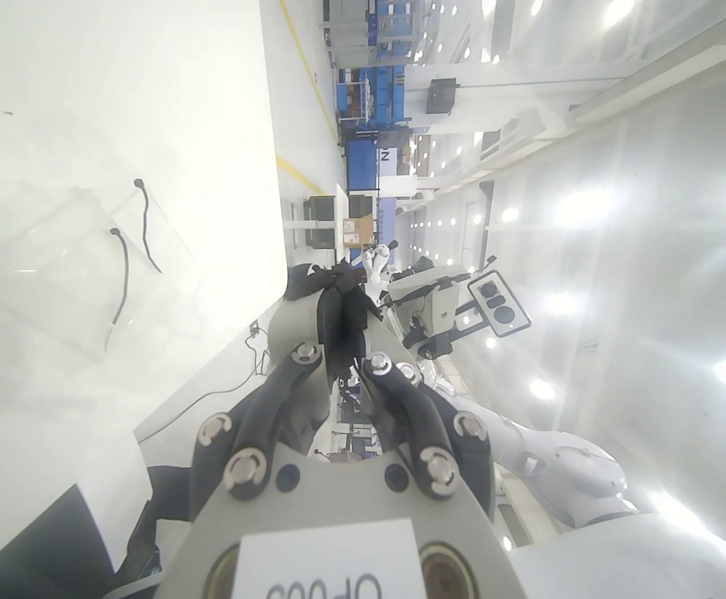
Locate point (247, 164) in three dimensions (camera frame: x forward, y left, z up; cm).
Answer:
(41.3, 16.7, 21.8)

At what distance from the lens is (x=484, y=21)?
4.026 meters

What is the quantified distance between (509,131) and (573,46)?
1213 millimetres

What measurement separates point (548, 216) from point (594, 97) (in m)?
1.798

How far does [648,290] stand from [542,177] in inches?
95.84

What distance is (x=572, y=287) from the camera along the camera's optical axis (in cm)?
400.7

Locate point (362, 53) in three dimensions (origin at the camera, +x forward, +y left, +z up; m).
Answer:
(4.108, -0.217, 3.958)

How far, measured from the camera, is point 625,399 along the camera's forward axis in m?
3.336

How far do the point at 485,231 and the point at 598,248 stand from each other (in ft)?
6.787

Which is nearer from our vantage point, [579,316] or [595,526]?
[595,526]

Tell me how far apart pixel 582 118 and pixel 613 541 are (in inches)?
229.45

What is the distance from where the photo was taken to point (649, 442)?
10.117 feet

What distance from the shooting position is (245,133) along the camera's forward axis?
0.404 m

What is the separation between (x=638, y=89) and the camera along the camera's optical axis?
3419 mm

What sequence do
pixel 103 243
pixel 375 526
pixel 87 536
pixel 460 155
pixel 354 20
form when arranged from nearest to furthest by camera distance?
pixel 375 526 < pixel 103 243 < pixel 87 536 < pixel 354 20 < pixel 460 155

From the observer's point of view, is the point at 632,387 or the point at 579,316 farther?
the point at 579,316

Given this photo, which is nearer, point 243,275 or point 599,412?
point 243,275

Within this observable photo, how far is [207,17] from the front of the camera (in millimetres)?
309

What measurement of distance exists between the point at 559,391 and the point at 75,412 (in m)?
5.457

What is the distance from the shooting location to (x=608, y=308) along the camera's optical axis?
11.818ft

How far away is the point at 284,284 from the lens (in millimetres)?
583

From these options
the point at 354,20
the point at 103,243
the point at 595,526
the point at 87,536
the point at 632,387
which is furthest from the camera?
the point at 354,20

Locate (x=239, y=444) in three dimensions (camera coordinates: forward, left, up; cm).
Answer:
(6.6, 2.9, -3.8)
